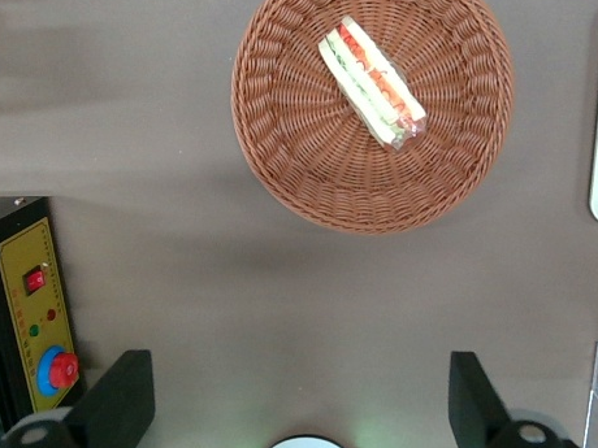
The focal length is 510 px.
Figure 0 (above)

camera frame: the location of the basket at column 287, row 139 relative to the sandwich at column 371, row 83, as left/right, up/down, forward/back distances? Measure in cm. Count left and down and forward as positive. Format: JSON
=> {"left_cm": 9.0, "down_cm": 4.2, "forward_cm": 9.8}
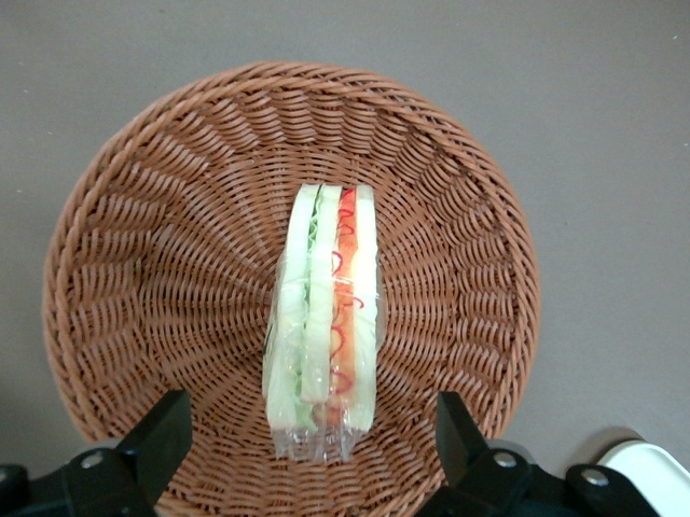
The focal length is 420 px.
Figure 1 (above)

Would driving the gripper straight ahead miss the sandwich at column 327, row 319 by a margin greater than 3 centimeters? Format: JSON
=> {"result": false}
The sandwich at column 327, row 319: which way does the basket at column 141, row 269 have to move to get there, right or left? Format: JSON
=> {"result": "right"}
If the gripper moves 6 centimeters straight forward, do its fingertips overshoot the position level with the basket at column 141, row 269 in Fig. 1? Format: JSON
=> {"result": false}
